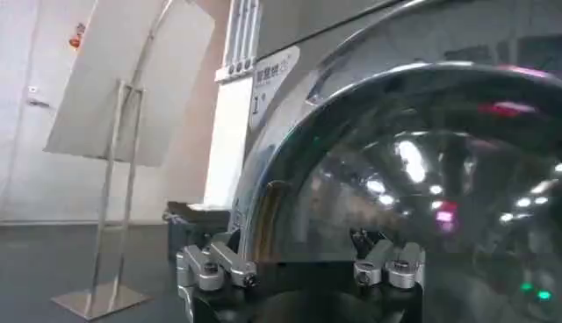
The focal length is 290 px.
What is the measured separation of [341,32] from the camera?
1.303ft

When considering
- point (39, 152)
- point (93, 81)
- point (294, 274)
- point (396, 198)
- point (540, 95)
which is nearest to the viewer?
point (294, 274)

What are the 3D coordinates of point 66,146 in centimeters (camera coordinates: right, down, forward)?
(-91.6, -8.9, 120.7)

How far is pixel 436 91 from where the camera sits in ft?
0.974

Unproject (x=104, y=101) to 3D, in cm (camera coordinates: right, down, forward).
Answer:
(-79.6, -29.0, 127.0)

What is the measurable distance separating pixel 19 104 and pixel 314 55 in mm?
3241

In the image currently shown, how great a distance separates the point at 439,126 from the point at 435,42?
0.087 meters

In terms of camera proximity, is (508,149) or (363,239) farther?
(508,149)

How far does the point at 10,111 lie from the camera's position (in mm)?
2534

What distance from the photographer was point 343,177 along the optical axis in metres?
0.409

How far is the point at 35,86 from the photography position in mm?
2621

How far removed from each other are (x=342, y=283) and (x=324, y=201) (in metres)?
0.285

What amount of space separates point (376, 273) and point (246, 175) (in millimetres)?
338

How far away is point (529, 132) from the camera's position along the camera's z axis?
0.256 m

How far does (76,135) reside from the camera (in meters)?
1.222

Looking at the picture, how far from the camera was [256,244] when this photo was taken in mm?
448

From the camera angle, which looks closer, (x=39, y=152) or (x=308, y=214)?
(x=308, y=214)

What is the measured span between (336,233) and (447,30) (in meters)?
0.278

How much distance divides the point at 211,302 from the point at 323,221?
31.7 cm

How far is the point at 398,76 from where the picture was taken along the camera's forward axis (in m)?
0.312

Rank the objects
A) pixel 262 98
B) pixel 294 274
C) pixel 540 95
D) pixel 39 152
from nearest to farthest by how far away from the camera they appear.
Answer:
pixel 294 274 < pixel 540 95 < pixel 262 98 < pixel 39 152

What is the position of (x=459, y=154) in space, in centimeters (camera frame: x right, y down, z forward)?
(18.4, -1.3, 30.3)

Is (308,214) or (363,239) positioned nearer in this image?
(363,239)
